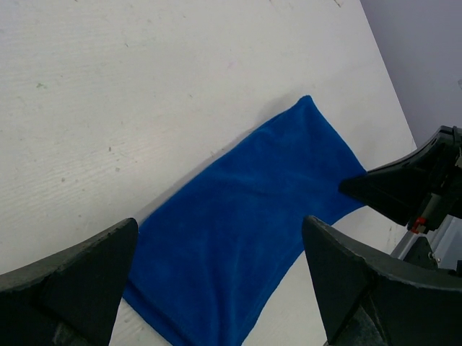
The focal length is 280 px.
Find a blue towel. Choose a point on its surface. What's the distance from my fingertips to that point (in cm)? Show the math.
Where the fingertips would meet: at (220, 221), depth ≈ 14.8 cm
Blue towel: at (217, 248), depth ≈ 27.3 cm
Forward = object depth - fingertip depth = 27.3 - 14.8 = 12.5 cm
Right of the fingertips ≈ -0.9 cm
Down from the fingertips ≈ 4.6 cm
Total distance = √(forward² + right² + down²) = √(12.5² + (-0.9)² + 4.6²) = 13.3 cm
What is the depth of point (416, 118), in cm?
60.9
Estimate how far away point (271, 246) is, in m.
0.31
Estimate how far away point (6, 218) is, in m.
0.20
